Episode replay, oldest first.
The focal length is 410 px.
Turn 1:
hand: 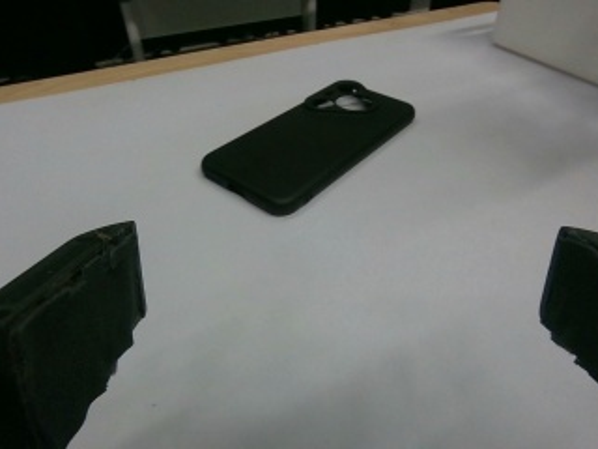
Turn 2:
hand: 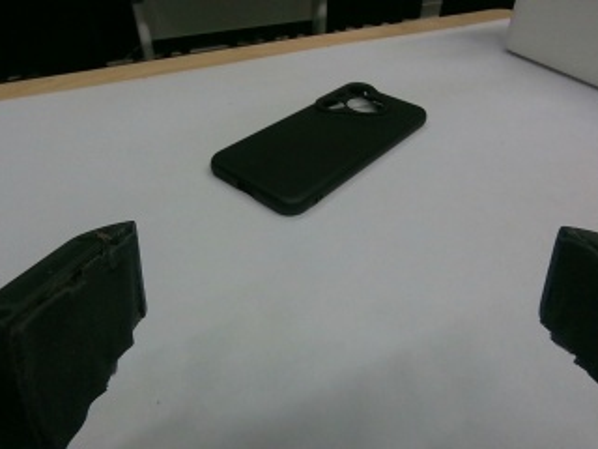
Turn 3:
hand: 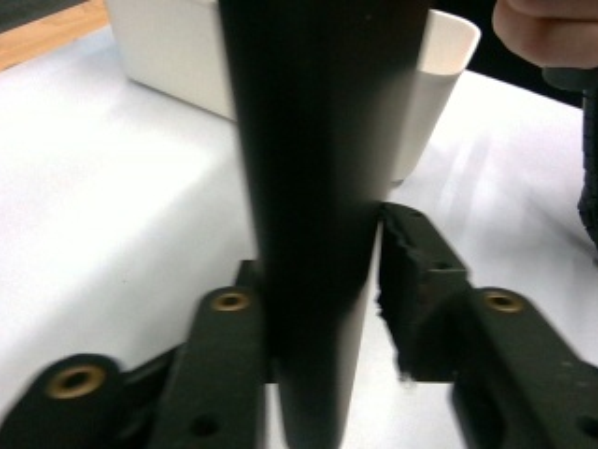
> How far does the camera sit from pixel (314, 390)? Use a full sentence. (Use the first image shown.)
The camera is separated from pixel (314, 390) by 16.0 centimeters.
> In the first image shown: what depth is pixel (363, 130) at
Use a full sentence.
The image puts pixel (363, 130) at a depth of 29.1 centimeters.
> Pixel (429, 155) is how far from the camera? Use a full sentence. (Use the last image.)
Pixel (429, 155) appears at a camera distance of 33.4 centimeters.
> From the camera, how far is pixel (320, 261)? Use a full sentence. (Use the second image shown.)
From the lens, pixel (320, 261) is about 20.8 centimeters away.
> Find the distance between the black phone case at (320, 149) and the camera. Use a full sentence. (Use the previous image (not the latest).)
The z-distance from the camera to the black phone case at (320, 149) is 27.1 centimeters.
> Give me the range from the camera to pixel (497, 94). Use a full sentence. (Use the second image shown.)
The distance from the camera to pixel (497, 94) is 36.5 centimeters.
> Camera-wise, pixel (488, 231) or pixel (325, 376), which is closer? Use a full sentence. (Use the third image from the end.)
Between pixel (488, 231) and pixel (325, 376), the lens is nearest to pixel (325, 376).
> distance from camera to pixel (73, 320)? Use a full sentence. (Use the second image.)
The camera sees pixel (73, 320) at a depth of 6.6 centimeters.
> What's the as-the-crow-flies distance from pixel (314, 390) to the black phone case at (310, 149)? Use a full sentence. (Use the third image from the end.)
The straight-line distance between pixel (314, 390) and the black phone case at (310, 149) is 16.2 centimeters.
